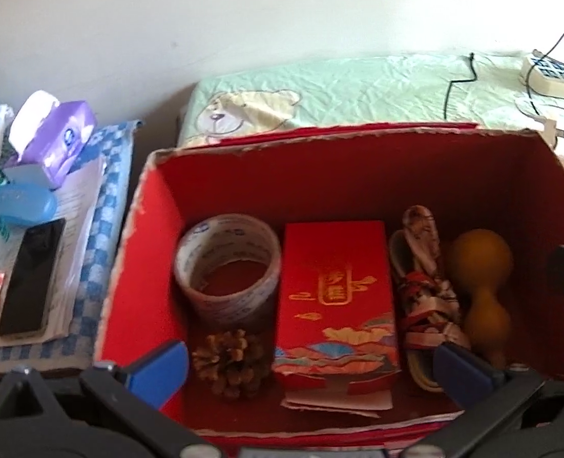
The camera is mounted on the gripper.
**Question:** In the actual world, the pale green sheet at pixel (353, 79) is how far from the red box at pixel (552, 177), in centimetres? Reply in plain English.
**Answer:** Measured in 3D, the distance from the pale green sheet at pixel (353, 79) to the red box at pixel (552, 177) is 39.4 centimetres.

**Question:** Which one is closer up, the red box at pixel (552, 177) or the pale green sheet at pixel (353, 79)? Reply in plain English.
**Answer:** In the comparison between the red box at pixel (552, 177) and the pale green sheet at pixel (353, 79), the closer to the camera is the red box.

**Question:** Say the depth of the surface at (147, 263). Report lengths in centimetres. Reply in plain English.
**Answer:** The surface at (147, 263) lies at roughly 23.1 centimetres from the camera.

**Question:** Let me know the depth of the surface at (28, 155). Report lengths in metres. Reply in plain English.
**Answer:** The depth of the surface at (28, 155) is 0.451 metres.

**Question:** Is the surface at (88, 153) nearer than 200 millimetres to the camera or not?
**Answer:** No.

